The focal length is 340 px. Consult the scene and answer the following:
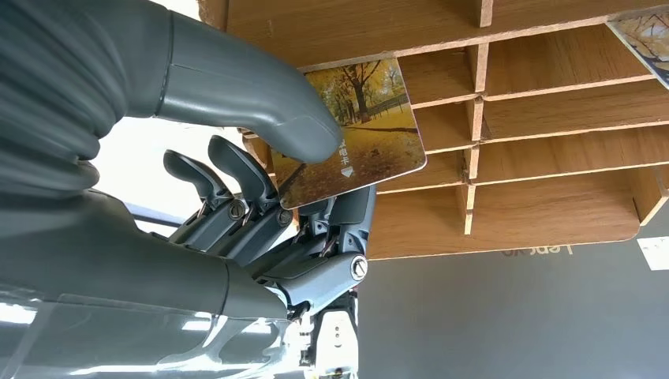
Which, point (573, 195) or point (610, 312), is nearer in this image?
point (573, 195)

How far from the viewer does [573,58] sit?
135 mm

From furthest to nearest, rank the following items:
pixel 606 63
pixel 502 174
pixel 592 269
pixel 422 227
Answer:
pixel 592 269, pixel 422 227, pixel 502 174, pixel 606 63

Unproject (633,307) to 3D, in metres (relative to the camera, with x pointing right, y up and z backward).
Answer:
(0.247, -0.094, -0.277)

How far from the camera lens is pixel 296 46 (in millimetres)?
140

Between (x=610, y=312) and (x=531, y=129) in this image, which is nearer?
(x=531, y=129)

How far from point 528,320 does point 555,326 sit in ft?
0.070

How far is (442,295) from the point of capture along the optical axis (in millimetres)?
320

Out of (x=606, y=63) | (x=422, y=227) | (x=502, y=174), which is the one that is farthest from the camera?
(x=422, y=227)

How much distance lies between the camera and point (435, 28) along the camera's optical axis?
125 millimetres

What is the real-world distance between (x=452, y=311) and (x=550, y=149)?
0.622 ft

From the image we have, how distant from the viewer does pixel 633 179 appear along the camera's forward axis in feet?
0.673

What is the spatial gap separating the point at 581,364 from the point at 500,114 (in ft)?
0.794

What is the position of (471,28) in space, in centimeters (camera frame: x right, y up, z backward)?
(4.9, 5.9, -12.1)

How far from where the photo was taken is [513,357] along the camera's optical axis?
286 mm

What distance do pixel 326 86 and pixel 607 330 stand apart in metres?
0.309

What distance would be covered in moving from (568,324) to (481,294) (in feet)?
0.231

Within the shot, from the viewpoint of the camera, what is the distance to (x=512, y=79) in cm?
13.9

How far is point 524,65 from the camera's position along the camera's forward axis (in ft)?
0.457

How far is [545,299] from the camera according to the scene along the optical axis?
29.6 centimetres

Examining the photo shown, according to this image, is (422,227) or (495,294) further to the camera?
(495,294)

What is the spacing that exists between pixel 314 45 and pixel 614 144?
0.510ft

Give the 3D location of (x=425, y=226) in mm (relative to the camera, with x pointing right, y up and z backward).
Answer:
(63, -22, -234)
